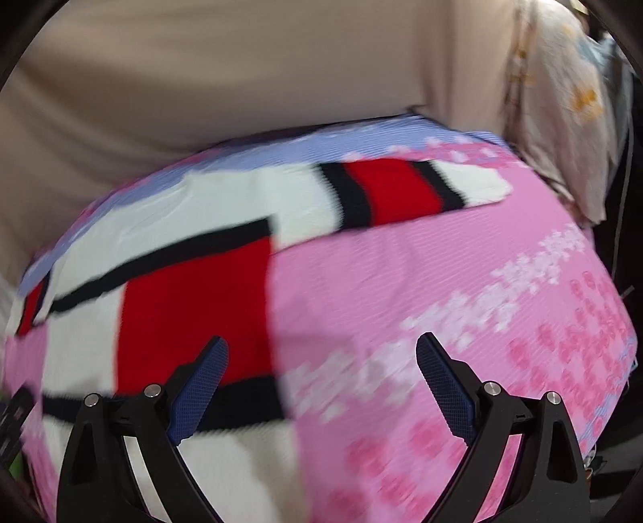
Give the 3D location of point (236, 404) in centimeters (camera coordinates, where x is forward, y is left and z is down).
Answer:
(20.6, 8.3, 12.7)

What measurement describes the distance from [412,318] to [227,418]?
218 mm

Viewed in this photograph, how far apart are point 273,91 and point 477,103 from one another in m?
0.473

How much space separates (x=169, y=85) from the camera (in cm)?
28.1

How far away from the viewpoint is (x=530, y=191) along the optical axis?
39.4 centimetres

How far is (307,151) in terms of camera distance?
0.448m

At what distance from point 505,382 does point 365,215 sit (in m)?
0.282

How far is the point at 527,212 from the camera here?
1.171 ft

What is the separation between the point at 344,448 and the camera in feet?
0.612

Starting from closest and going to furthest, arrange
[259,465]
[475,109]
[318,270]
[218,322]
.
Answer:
[259,465] → [218,322] → [318,270] → [475,109]

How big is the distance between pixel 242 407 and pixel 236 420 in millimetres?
14

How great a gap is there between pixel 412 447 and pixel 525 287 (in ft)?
0.875

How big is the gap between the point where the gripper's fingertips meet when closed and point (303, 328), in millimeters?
133

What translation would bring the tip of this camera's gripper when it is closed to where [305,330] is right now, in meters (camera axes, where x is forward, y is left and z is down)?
(0.128, 0.019, 0.025)

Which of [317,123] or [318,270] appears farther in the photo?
[317,123]

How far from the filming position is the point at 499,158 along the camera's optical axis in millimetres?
453

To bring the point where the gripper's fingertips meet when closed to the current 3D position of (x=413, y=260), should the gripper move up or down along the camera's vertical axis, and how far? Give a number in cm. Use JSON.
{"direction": "up", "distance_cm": 5.0}

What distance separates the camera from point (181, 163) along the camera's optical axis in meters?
0.502

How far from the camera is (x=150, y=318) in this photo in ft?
0.836

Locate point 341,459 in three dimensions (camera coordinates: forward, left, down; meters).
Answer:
(0.180, -0.017, 0.171)

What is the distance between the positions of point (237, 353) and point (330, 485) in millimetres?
160

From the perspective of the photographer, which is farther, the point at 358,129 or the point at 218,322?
the point at 358,129

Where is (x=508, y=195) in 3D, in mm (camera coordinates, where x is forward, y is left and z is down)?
(382, -372, -152)

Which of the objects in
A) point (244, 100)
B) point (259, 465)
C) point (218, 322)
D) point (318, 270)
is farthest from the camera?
point (244, 100)

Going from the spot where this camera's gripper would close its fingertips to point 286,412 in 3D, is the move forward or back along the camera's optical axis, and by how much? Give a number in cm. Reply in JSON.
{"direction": "forward", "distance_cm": 7.8}

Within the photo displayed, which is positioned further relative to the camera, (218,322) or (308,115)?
(308,115)

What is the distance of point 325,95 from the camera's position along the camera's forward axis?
0.392 metres
